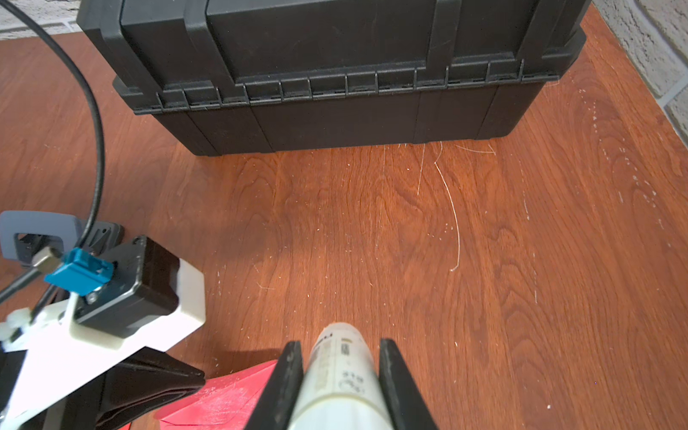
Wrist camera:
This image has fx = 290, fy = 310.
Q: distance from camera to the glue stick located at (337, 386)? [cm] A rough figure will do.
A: Around 6 cm.
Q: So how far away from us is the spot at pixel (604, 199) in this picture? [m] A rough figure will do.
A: Looks like 0.28 m.
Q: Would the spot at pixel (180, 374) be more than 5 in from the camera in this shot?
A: yes
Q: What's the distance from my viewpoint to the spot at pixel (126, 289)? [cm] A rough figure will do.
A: Maybe 12 cm.
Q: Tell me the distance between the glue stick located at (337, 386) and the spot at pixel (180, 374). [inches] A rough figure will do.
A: Best guess: 8 in.
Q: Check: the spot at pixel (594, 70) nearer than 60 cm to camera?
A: yes
